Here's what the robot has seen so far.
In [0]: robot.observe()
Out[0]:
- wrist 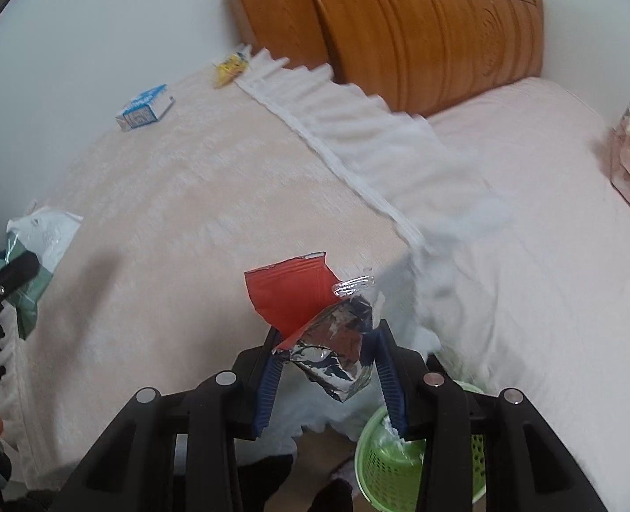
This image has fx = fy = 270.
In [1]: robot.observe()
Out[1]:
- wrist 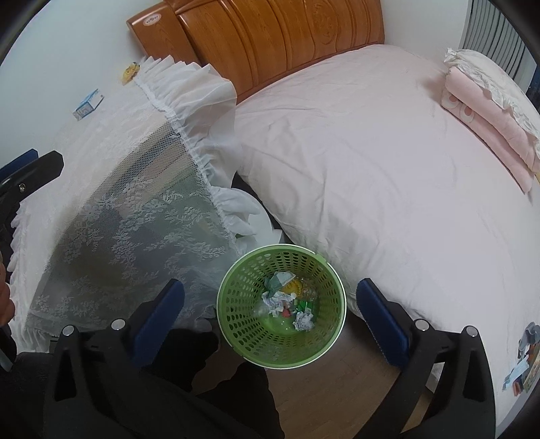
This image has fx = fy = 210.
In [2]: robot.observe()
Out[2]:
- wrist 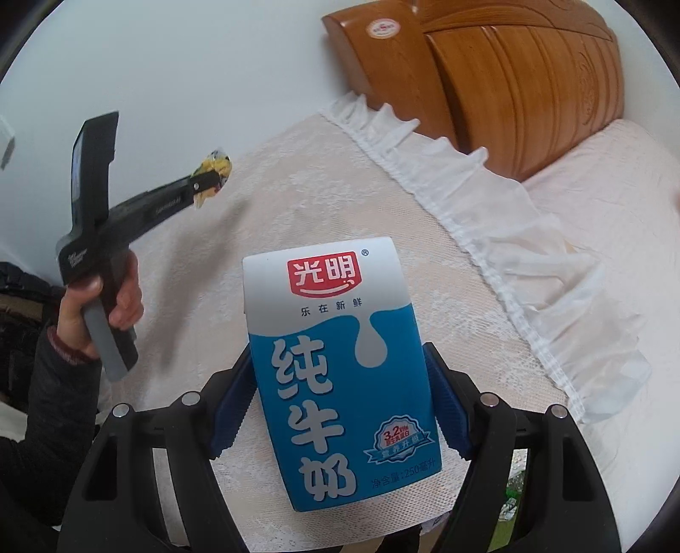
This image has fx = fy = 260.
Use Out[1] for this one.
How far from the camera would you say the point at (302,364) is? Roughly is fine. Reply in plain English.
The point at (302,364) has a depth from the camera of 33 centimetres.
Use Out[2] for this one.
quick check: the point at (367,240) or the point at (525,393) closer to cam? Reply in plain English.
The nearer to the camera, of the point at (367,240) and the point at (525,393), is the point at (367,240).
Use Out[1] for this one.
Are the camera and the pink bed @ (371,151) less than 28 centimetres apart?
nope
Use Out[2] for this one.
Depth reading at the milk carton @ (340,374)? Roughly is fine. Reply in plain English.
By my estimate, the milk carton @ (340,374) is 9 centimetres from the camera.
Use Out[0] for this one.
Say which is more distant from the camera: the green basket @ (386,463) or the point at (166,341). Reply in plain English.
Of the green basket @ (386,463) and the point at (166,341), the one farther from the camera is the green basket @ (386,463).
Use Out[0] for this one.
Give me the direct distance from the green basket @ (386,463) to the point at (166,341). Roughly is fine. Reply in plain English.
The actual distance between the green basket @ (386,463) and the point at (166,341) is close to 61 centimetres.
